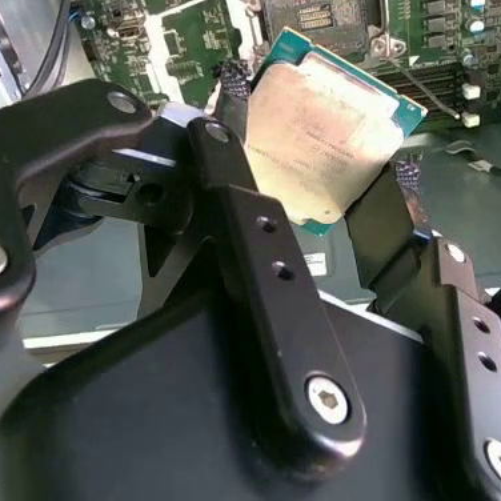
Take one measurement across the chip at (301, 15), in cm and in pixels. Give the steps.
Actual span ≈ 5.8 cm
Opposite edges: (265, 18), (364, 10)
Span in pixels = √((364 − 265)² + (18 − 10)²) = 99 px
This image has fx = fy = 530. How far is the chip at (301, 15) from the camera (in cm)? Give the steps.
Distance from the camera = focal length × actual span ÷ span in pixels = 530 × 5.8 ÷ 99 = 31.1 cm
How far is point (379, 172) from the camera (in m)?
0.146
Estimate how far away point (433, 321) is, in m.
0.096
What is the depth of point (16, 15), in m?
0.330
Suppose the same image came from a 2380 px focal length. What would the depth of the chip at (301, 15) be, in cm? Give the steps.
Distance from the camera = focal length × actual span ÷ span in pixels = 2380 × 5.8 ÷ 99 = 139.4 cm
